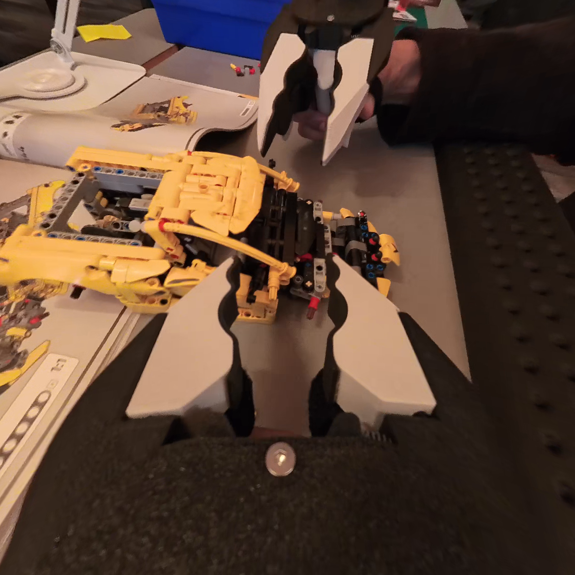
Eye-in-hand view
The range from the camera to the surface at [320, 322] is 19 cm.
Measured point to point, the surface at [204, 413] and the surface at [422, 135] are 38 cm apart.
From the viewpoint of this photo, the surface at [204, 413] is 7 cm away.
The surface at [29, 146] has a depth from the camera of 23 cm.
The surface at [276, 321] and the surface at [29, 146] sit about 28 cm from each other.
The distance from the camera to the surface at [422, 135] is 31 cm.
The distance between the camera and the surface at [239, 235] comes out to 16 cm.
